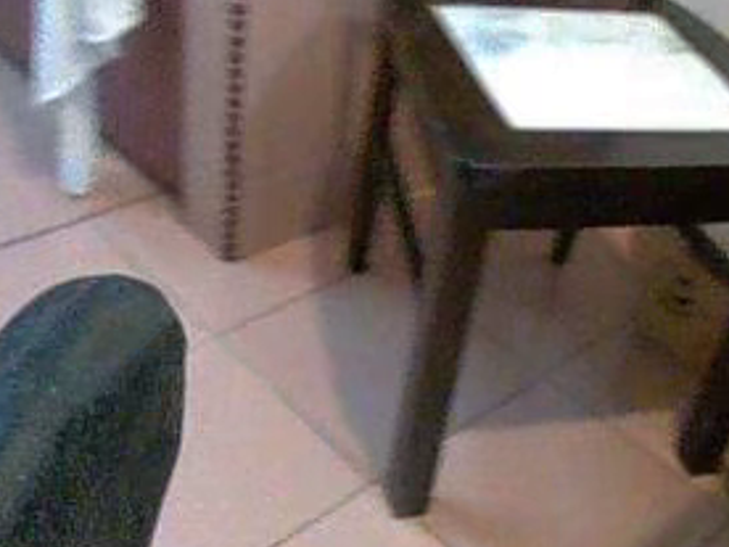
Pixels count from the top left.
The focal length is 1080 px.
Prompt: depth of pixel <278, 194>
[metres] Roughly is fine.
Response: Somewhere near 1.30 m.

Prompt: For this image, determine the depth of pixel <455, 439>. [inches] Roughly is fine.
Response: Close to 44 in.

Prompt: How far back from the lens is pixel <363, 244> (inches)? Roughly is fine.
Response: Depth: 51 in.

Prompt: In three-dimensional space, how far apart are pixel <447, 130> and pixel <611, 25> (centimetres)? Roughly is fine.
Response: Roughly 28 cm in a straight line.

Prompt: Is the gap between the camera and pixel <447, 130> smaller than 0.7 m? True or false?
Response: False

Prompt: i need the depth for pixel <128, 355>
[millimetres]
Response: I'd say 87 mm.

